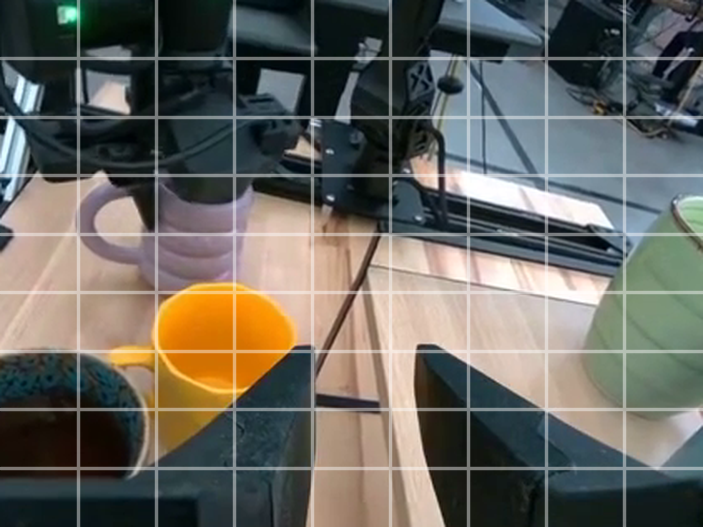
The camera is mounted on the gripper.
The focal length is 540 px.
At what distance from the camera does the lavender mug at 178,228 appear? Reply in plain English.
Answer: The camera is 0.4 m from the lavender mug at 178,228.
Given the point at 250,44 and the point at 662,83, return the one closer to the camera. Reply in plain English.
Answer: Closer: the point at 250,44
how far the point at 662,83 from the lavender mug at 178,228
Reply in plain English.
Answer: About 4.7 m, straight-line.
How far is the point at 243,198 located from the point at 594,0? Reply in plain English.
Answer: About 4.9 m apart.
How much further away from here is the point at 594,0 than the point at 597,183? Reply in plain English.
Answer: Close to 1.3 m.
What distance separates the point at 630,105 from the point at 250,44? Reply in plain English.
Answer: Looks like 4.1 m.
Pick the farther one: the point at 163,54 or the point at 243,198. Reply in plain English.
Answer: That would be the point at 243,198.
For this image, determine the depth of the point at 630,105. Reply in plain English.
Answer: Approximately 4.1 m.
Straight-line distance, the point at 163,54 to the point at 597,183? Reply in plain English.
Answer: roughly 3.2 m
